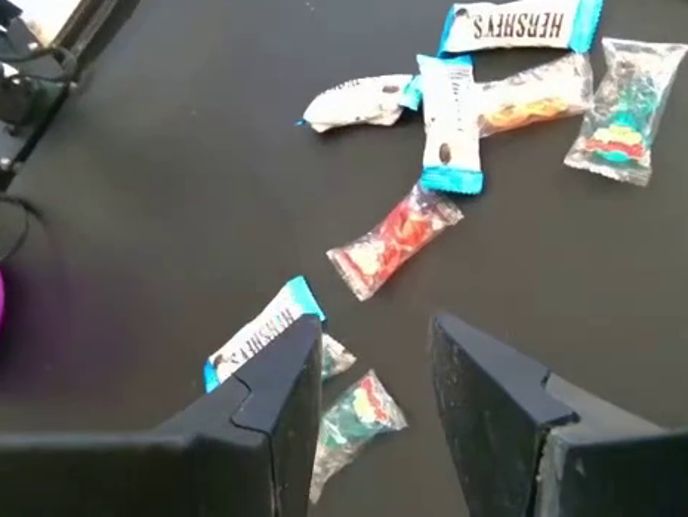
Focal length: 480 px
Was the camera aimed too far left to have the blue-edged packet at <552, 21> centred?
Yes.
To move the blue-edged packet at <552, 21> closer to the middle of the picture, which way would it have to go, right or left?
Left.
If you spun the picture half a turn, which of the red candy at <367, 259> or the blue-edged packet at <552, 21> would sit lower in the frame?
The blue-edged packet.
